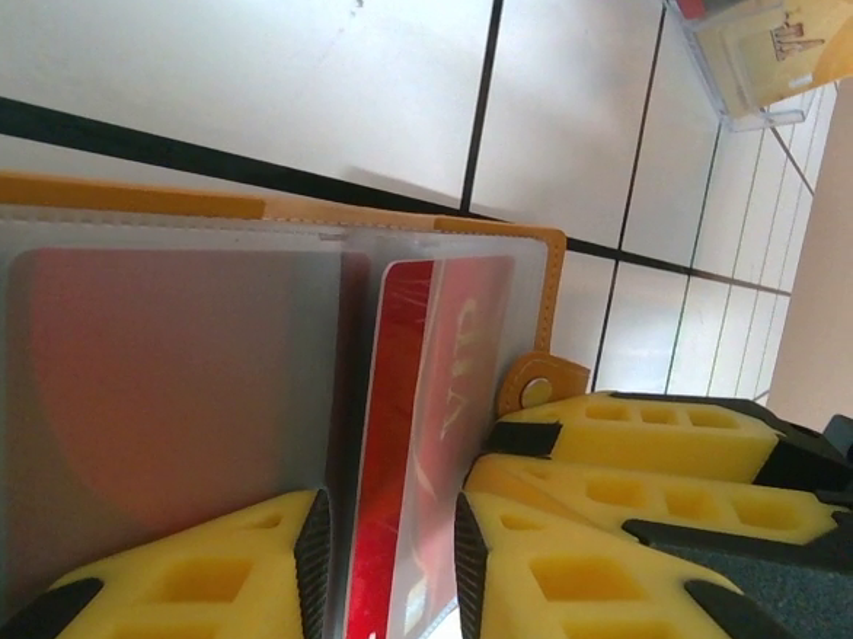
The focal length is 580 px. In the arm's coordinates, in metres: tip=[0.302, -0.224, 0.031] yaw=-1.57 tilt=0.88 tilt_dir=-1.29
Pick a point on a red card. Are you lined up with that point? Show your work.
Red card: pixel (395, 437)
Where the gripper would land if lowered straight down: (361, 502)
Offset right in the picture ≈ 0.008 m
Offset up in the picture ≈ 0.010 m
Picture right, in the arm's axes = (cos(yaw), sin(yaw)) = (cos(-1.57), sin(-1.57)) = (0.001, -1.000)
Picture up, in the arm's axes = (-sin(yaw), cos(yaw)) = (1.000, 0.001)
Move = offset right · picture right + offset up · picture up = 0.008 · (0.001, -1.000) + 0.010 · (1.000, 0.001) = (0.010, -0.008) m
Target = tip + move = (0.302, -0.224) + (0.010, -0.008) = (0.312, -0.232) m
Length of the move = √(0.010² + (-0.008)²) = 0.013 m
Lined up (within 0.02 m)? 0.013 < 0.02, so yes
